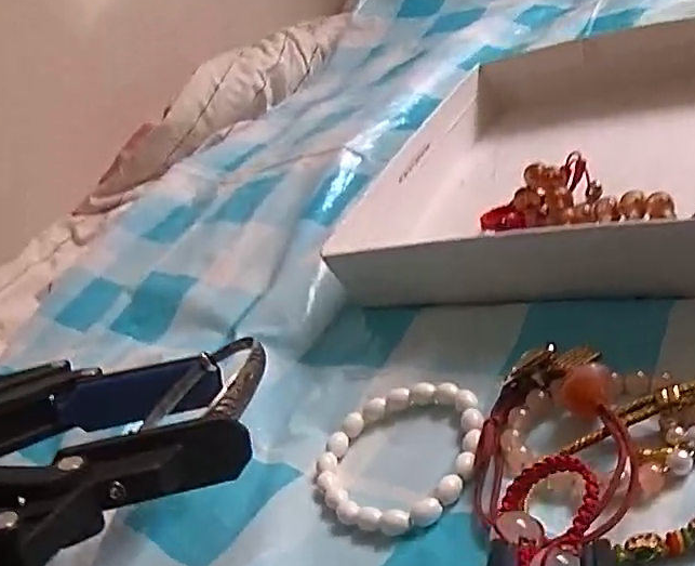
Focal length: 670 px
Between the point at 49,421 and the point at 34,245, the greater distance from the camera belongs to the point at 34,245.
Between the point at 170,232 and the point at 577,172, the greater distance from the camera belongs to the point at 170,232.
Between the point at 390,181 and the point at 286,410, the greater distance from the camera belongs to the point at 390,181.
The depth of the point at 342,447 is two hundred thirty-nine millimetres.
